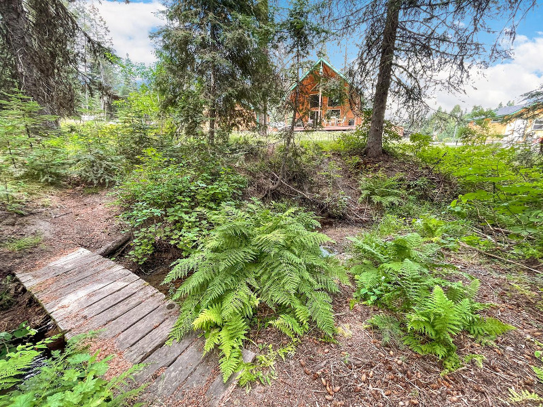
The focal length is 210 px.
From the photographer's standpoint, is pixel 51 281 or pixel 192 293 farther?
pixel 51 281

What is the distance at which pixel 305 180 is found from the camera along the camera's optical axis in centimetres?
660

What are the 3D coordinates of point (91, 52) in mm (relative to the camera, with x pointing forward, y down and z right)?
(6434, -4717, -5628)

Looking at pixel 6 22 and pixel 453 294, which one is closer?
pixel 453 294

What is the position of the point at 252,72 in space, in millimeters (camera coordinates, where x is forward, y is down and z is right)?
(6043, -3833, -567)

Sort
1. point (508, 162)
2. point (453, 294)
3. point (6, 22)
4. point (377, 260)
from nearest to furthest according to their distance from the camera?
1. point (453, 294)
2. point (377, 260)
3. point (508, 162)
4. point (6, 22)

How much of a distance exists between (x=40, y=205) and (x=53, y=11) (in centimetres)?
564

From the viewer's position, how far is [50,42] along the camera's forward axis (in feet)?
19.1

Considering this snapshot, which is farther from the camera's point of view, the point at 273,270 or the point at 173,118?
the point at 173,118

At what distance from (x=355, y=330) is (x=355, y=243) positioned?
4.31 feet

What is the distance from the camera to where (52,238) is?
12.0ft

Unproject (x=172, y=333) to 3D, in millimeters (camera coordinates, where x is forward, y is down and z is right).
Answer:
(2018, 1273, -967)

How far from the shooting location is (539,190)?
2.58 meters

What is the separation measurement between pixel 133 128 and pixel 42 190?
2723mm

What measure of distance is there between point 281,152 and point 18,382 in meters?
6.30

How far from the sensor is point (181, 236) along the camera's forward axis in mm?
3928

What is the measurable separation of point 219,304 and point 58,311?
74.6 inches

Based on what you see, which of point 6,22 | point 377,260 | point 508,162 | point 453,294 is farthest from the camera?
point 6,22

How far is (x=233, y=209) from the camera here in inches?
113

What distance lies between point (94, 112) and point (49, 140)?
5.47 ft

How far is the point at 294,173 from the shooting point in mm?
6434

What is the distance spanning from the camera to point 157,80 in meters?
5.79

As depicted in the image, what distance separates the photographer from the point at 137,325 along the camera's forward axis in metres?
2.18
